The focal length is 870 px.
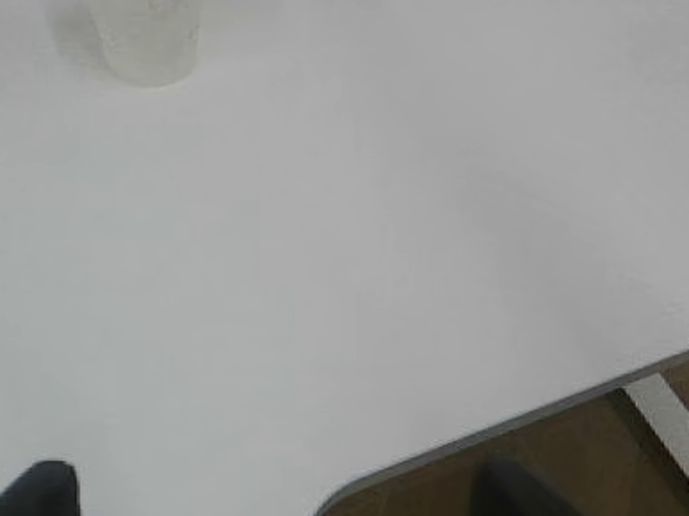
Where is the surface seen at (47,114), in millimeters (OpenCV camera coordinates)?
(-160, -78, 465)

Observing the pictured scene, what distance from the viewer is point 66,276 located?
40.7cm

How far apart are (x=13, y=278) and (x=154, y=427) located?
104mm

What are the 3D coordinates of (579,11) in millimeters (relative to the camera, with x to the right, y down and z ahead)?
(142, -150, 564)

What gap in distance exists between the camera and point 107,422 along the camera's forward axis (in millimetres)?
367

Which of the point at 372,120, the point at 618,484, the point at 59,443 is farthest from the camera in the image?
the point at 618,484

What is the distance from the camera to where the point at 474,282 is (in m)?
0.435

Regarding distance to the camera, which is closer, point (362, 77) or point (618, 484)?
point (362, 77)

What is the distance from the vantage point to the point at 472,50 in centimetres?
53.3

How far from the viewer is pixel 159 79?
19.07 inches

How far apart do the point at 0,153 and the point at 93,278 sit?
0.094m

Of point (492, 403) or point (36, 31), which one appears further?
point (36, 31)

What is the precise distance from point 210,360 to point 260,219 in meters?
0.085

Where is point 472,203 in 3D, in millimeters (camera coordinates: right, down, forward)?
(66, -28, 464)

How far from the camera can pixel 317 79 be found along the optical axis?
0.505m

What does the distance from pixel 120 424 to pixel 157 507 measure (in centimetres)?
4.1

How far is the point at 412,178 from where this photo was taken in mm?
469

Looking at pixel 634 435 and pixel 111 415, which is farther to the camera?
pixel 634 435

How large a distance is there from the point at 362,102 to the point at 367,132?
23 millimetres

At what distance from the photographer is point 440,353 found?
1.340 ft

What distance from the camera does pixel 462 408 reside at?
0.393 meters

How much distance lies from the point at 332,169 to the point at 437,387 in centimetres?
13.4

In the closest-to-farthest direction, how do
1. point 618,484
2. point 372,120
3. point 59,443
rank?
point 59,443 → point 372,120 → point 618,484
